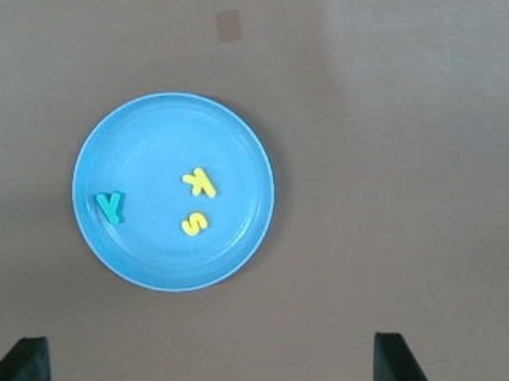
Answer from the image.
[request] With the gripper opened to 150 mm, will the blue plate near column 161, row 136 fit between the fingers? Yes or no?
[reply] no
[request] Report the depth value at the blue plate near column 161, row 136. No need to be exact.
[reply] approximately 552 mm
